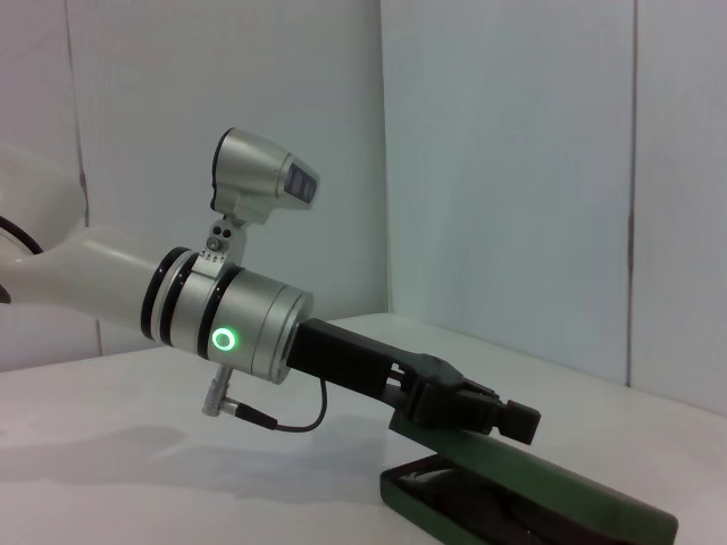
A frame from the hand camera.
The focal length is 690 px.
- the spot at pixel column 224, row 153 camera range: 15 inches
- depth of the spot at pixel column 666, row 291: 22 inches
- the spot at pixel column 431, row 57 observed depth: 31 inches
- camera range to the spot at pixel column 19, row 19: 27 inches
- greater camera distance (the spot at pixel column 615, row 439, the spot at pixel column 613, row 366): The spot at pixel column 613, row 366
